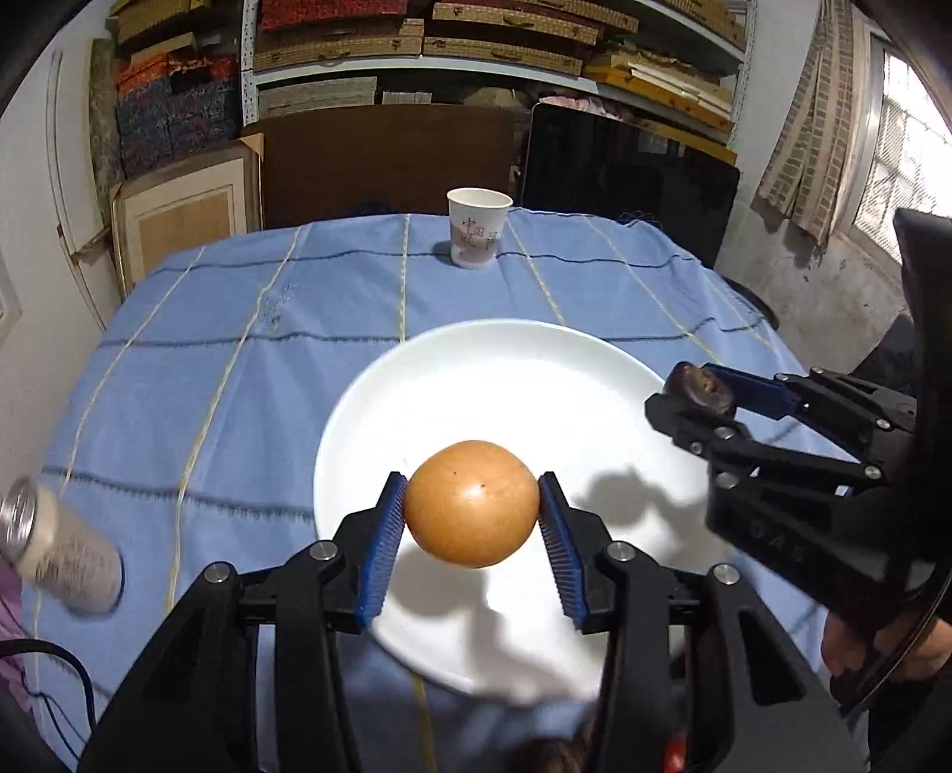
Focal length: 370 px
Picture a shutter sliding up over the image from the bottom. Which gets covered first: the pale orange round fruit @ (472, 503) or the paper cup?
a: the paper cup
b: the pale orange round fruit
b: the pale orange round fruit
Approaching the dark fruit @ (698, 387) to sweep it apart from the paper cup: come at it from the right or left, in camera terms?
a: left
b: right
a: left
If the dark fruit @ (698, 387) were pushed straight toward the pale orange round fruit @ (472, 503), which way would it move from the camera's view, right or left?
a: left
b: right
a: left
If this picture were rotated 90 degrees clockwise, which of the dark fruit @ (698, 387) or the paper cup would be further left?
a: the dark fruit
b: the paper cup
a: the dark fruit
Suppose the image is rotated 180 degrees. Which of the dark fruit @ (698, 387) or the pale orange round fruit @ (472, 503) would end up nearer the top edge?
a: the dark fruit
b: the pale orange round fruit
b: the pale orange round fruit
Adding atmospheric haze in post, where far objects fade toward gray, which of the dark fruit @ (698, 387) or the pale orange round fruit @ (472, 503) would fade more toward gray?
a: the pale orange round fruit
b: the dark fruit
b: the dark fruit
